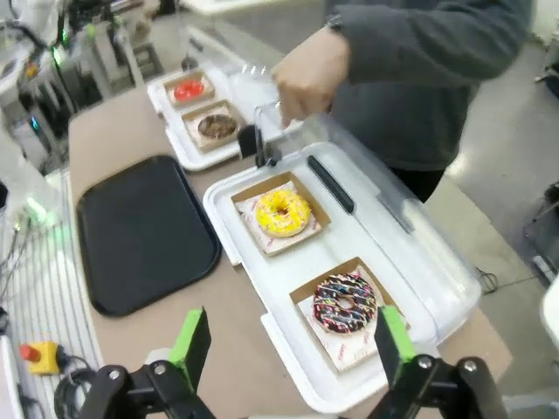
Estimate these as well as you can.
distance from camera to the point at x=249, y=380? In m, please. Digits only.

0.413

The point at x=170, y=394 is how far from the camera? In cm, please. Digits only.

8.1

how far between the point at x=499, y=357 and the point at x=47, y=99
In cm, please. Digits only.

295.8

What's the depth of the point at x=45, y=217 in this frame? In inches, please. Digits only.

30.4

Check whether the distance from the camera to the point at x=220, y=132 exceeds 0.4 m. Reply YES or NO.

YES.

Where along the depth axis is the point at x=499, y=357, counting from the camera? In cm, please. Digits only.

39.0

